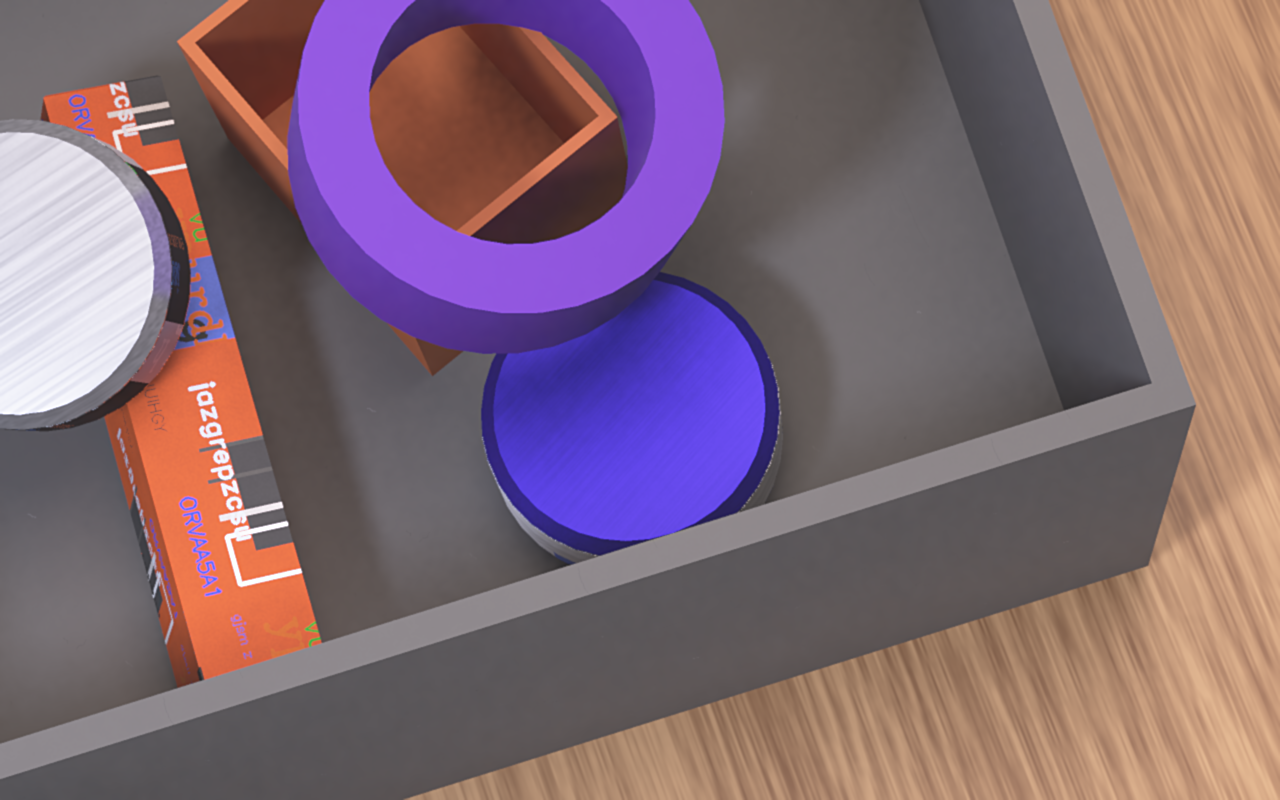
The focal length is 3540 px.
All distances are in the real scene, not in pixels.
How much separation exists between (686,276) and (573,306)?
128 mm

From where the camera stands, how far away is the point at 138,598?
1031mm

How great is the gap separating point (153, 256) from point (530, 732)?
6.56 inches

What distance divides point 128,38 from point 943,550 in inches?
12.64

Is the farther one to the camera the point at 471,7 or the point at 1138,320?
the point at 471,7

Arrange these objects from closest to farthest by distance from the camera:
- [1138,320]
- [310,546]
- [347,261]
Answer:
[1138,320] → [347,261] → [310,546]

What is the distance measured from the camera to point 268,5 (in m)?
1.007

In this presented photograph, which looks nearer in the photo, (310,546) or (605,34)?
(605,34)

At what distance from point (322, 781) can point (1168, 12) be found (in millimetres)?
344

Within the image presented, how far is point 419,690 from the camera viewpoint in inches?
35.10

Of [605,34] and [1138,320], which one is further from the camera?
[605,34]

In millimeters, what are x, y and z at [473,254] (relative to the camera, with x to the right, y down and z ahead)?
(-43, -38, 921)

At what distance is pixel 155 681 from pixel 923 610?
0.734 feet

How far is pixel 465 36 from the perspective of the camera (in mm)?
1069

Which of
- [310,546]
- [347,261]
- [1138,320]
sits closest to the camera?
[1138,320]

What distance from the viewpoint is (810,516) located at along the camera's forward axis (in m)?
0.852

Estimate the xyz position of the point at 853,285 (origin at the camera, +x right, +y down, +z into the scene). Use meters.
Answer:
(0.063, -0.034, 1.042)

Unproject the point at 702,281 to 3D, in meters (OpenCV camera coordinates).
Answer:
(0.018, -0.035, 1.046)

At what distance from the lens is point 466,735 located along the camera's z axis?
3.141ft

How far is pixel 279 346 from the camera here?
1049 mm

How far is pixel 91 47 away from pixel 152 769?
282 mm

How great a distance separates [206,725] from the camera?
859 mm

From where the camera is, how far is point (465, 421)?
1039 mm
